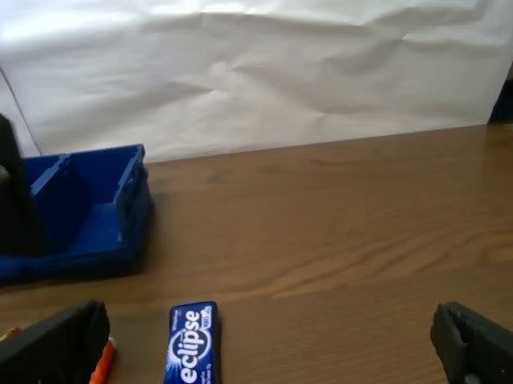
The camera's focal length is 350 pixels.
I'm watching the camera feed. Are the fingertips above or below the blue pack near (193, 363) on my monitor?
Above
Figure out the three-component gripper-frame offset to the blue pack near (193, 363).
Left by 59 millimetres; down by 149 millimetres; forward by 87 millimetres
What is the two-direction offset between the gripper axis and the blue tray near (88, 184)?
Left by 254 millimetres; down by 136 millimetres
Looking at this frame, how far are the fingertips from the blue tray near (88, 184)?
Around 446 millimetres
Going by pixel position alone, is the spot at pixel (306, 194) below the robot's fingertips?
No
